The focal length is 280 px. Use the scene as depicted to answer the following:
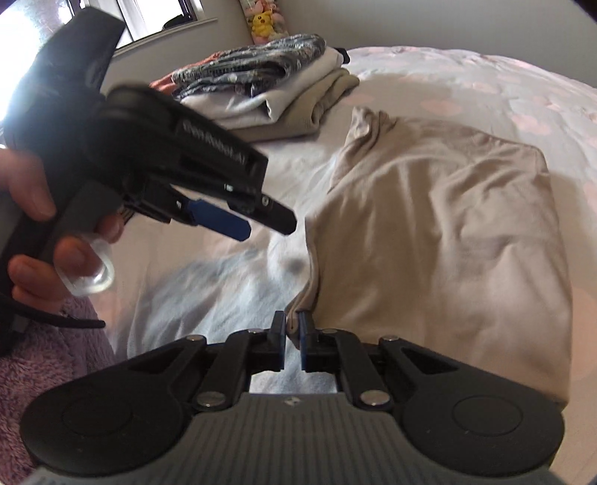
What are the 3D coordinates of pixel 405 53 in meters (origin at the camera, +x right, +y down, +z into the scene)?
(0.412, -0.732, 0.781)

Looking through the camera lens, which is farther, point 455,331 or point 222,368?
point 455,331

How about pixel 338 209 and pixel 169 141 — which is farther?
pixel 338 209

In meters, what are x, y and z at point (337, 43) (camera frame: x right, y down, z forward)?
(0.299, -1.450, 1.535)

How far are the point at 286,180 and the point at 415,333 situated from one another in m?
0.23

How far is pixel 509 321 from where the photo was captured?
0.459 ft

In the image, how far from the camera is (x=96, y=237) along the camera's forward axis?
0.383 feet

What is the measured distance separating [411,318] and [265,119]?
1.020 ft

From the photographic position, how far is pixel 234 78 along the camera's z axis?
32.9 centimetres

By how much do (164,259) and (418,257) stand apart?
0.25 meters

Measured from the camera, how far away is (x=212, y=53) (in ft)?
4.81

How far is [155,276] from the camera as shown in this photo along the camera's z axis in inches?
10.29

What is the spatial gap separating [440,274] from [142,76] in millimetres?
1706

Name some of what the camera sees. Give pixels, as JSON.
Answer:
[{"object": "purple fleece", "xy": [49, 369]}]

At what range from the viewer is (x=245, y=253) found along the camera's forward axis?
0.832 feet

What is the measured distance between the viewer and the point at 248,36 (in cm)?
160.8

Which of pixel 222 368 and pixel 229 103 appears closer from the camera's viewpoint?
pixel 222 368

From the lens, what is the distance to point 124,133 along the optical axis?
0.09 meters
